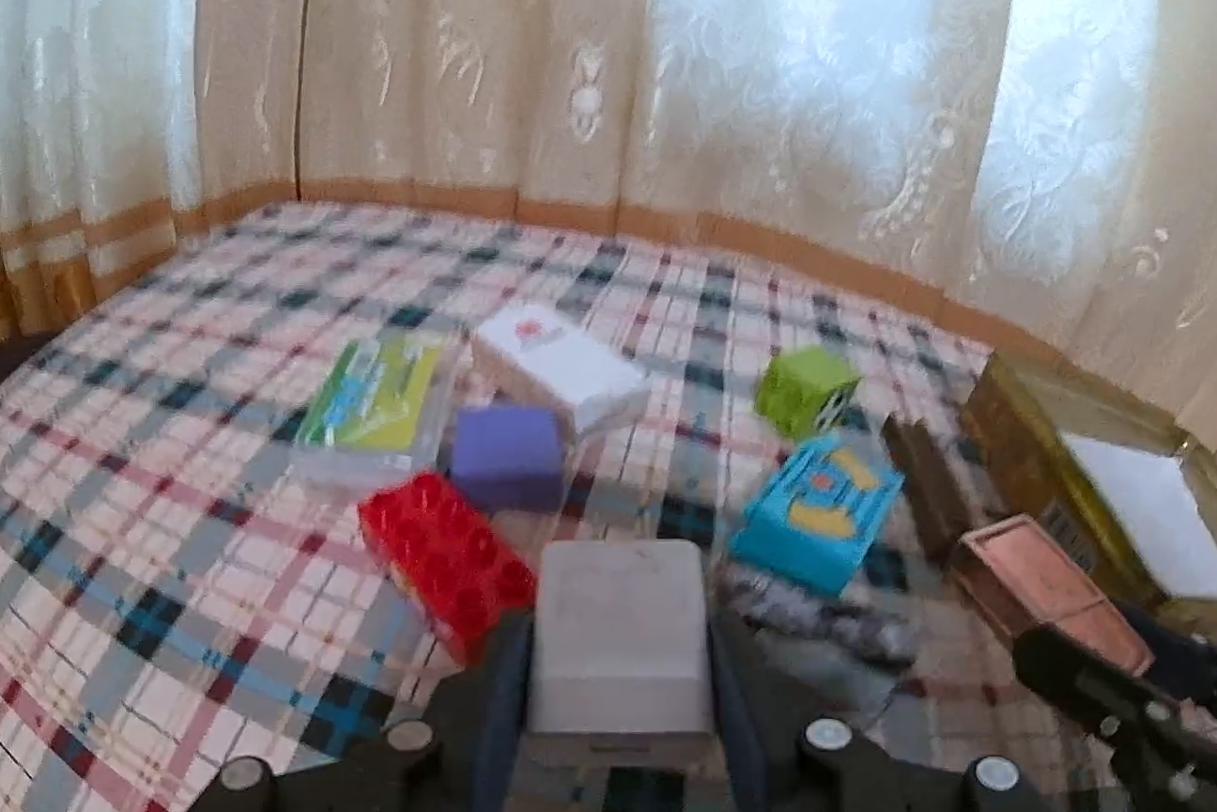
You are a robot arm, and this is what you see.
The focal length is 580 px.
To make space for a caption beside the purple block at (x=506, y=452), away from the green cube at (x=804, y=393), should the image be padded on the left or right edge?
Answer: Left.
Picture this frame reflected across its vertical center line. On which side of the purple block at (x=506, y=452), left or right, does the green cube at (x=804, y=393) land?
Answer: Left.
